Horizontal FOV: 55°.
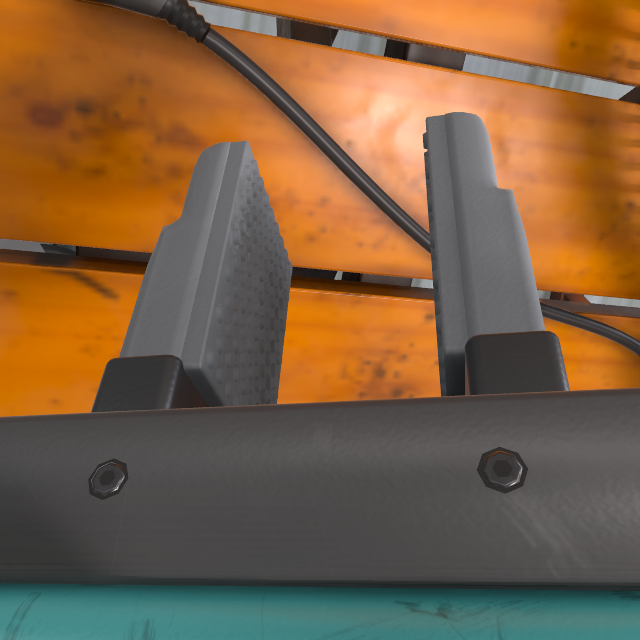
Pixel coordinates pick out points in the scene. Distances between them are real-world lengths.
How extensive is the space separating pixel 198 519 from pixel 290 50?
8.23 inches

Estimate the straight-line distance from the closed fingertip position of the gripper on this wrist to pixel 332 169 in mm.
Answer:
132

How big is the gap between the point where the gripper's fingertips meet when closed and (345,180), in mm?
134

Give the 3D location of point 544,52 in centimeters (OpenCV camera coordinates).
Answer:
(9.2, -11.0, 25.1)

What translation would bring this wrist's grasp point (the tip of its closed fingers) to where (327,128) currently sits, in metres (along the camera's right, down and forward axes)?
(-0.003, -0.053, 0.119)

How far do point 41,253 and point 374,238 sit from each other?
0.144m

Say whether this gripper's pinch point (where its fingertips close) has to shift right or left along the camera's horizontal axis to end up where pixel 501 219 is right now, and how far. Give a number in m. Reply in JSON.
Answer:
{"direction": "right", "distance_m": 0.021}

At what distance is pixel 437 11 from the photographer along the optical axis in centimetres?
23.7

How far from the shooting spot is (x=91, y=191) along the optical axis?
24.1 centimetres

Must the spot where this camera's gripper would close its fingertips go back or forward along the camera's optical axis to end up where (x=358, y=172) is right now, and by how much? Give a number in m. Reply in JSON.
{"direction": "forward", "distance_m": 0.122}

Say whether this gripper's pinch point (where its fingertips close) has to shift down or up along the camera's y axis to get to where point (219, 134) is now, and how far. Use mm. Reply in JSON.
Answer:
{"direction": "up", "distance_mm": 48}

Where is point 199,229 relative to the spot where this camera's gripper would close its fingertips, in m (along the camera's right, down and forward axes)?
(-0.026, 0.010, -0.026)

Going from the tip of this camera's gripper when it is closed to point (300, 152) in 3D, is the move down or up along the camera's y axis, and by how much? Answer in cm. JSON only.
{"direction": "up", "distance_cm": 4.4}

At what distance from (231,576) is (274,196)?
210 millimetres

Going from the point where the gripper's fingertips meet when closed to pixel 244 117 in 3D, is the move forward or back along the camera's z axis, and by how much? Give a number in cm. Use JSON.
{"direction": "forward", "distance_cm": 11.1}

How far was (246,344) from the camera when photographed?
0.107 meters

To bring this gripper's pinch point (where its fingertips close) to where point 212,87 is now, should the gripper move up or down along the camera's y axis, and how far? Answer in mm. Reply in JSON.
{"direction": "up", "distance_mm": 64}

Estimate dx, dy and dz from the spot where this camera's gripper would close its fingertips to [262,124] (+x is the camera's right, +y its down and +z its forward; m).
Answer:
(-0.029, -0.053, 0.113)

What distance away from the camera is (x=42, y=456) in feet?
0.240

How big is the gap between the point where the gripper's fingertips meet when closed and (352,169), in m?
0.127
